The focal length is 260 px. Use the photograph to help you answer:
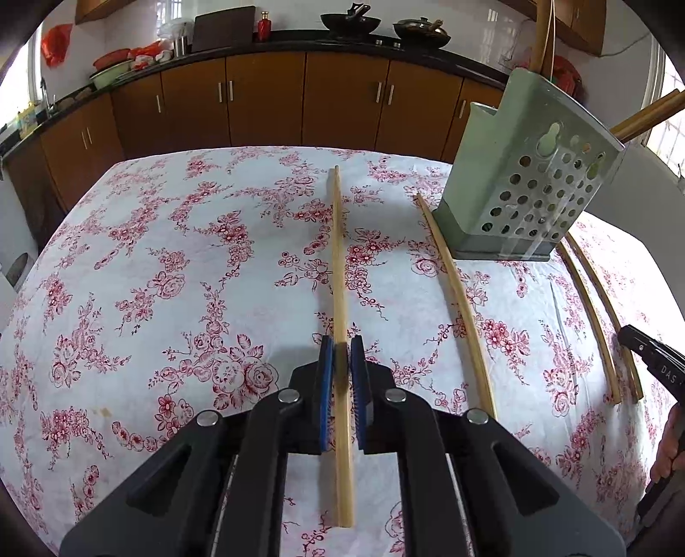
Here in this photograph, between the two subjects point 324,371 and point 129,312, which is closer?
point 324,371

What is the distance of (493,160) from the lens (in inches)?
4.90

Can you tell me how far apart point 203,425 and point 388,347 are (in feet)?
0.314

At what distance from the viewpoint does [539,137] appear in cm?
10.1

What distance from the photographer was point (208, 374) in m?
0.110

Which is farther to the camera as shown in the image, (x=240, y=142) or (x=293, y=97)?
(x=240, y=142)

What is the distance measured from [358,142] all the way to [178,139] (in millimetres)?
967

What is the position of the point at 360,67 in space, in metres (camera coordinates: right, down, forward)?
(0.082, -0.925, 0.883)

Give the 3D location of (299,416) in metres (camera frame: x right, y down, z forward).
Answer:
(-0.013, 0.043, 0.073)

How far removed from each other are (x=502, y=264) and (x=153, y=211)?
295mm

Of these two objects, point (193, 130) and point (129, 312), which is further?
point (193, 130)

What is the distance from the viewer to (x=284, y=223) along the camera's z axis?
0.599 feet

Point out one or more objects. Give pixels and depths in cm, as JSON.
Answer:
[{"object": "pale green perforated holder", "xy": [526, 193], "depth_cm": 13.6}, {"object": "table", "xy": [128, 256], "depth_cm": 14.7}, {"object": "wooden chopstick", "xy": [338, 256], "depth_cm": 16.4}]

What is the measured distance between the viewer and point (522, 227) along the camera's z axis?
16.2 cm

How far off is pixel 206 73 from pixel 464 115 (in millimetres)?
1269

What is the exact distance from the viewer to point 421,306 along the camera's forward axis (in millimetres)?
150

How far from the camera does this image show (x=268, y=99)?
38.71 inches

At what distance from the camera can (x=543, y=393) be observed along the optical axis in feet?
0.381
